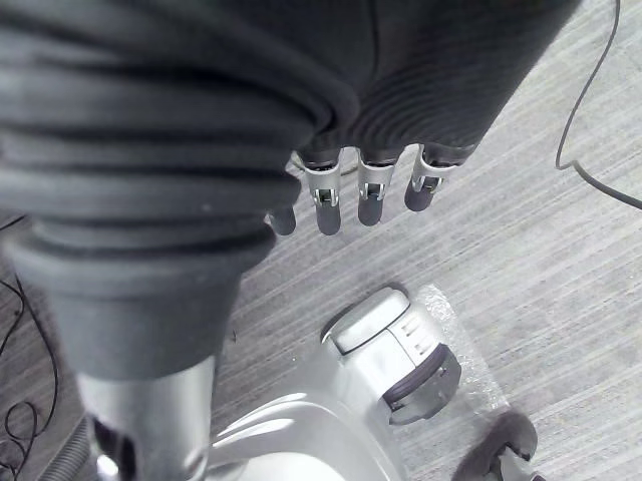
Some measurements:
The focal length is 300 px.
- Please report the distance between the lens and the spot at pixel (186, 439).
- 65 mm.
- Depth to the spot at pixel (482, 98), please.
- 75 mm.
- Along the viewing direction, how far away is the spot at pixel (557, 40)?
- 551 mm.
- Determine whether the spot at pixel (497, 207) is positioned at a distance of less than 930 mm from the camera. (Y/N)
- Y.
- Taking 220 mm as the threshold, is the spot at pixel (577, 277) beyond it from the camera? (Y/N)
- Y.
